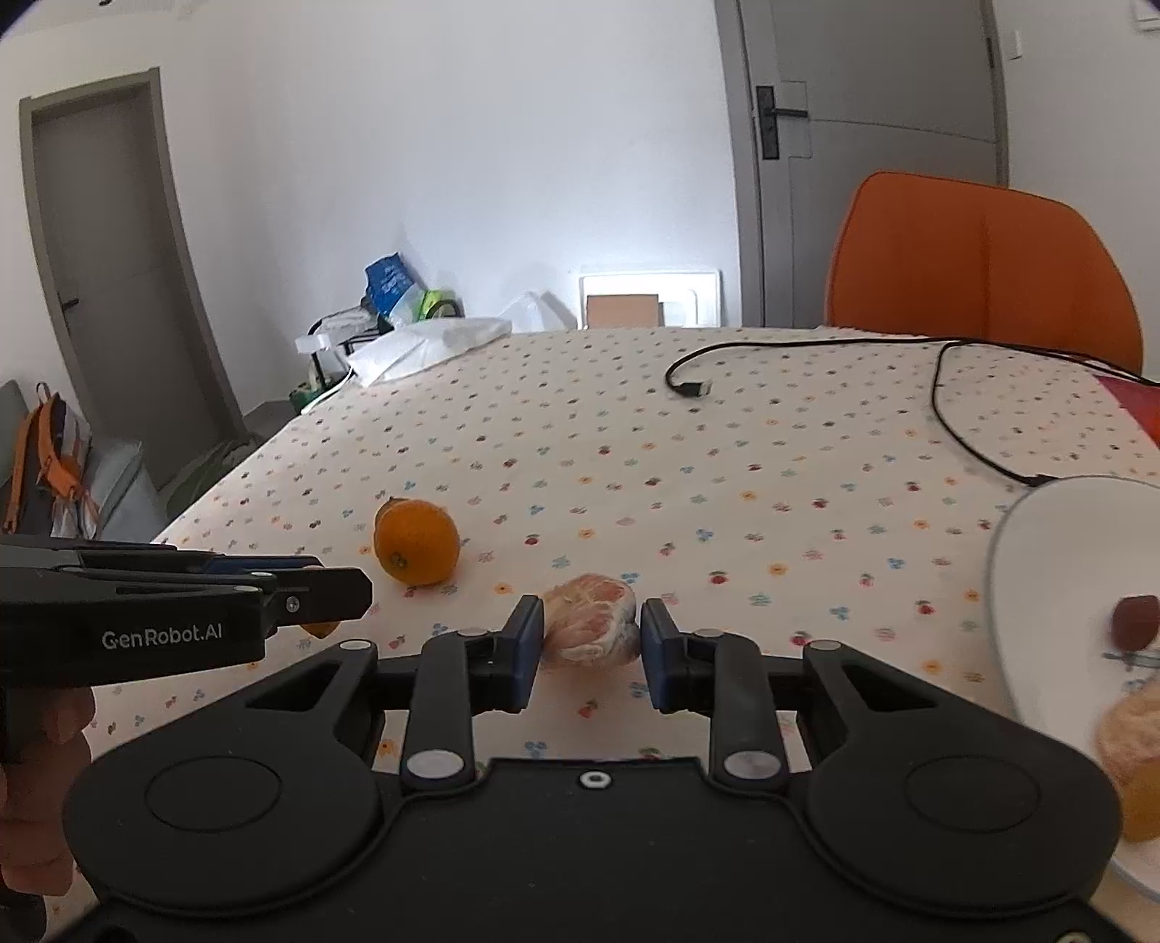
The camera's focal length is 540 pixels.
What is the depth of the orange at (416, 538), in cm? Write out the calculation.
Actual size ~ 3.8 cm
Edges: (415, 586), (418, 500)
Apparent size = sqrt((418 - 415)**2 + (586 - 500)**2) = 86 px
Depth = focal length * actual size / apparent size = 540 * 3.8 / 86 = 23.9 cm
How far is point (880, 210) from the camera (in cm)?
55.0
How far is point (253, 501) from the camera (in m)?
0.33
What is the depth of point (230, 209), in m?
1.90
